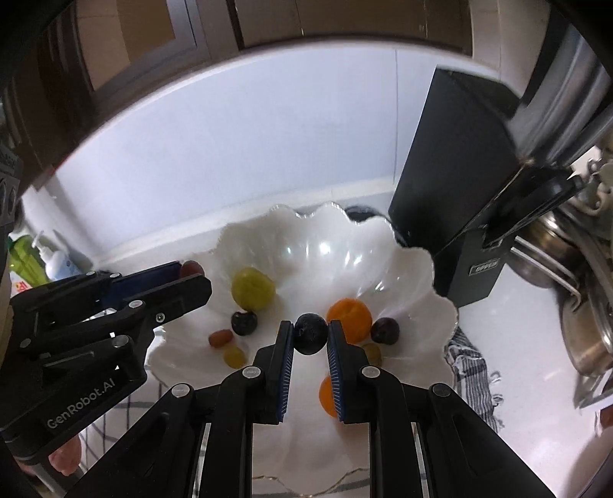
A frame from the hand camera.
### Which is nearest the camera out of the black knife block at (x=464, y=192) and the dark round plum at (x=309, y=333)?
The dark round plum.

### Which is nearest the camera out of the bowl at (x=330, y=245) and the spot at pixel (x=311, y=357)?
The spot at pixel (x=311, y=357).

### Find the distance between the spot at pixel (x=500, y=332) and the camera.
~20.3 cm.

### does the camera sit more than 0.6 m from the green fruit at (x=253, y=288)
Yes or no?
No.

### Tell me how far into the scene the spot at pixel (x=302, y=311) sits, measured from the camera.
~25.9 cm.

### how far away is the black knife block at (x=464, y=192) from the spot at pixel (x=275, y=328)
~22.3 cm.

